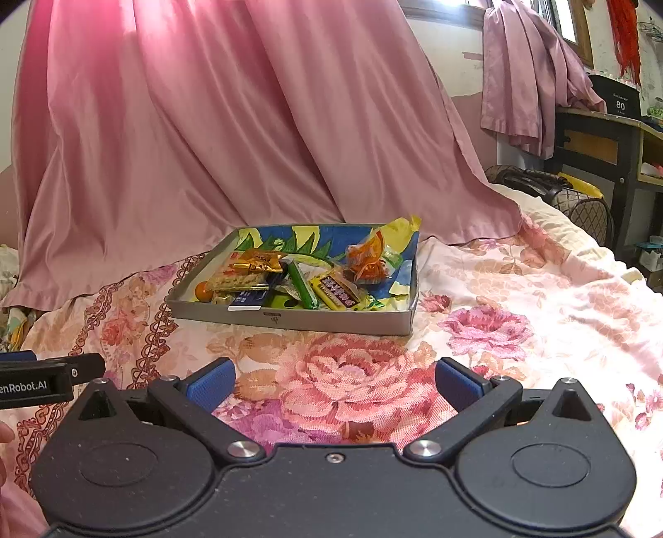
From the lens, point (452, 60) is about 631 mm away.
From where the picture was taken, point (119, 368) is about 329 mm away.
Taking point (417, 328) as the reference, point (519, 81) is farther away by 229 mm.
Between point (555, 110) and point (327, 397), the one that lies farther from the camera is point (555, 110).
